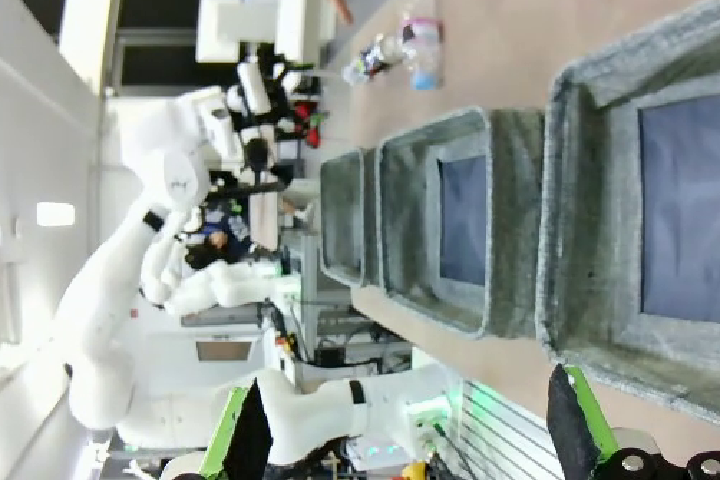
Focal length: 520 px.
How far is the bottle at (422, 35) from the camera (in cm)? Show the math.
Physical span ≈ 5.6 cm
Endpoints: (400, 35), (441, 35)
Span in the image = 441 − 400 = 41 px
Depth = focal length × physical span / span in the image = 520 × 5.6 / 41 = 71.0 cm
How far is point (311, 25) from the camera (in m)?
1.834
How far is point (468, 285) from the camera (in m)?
0.647
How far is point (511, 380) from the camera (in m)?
0.566
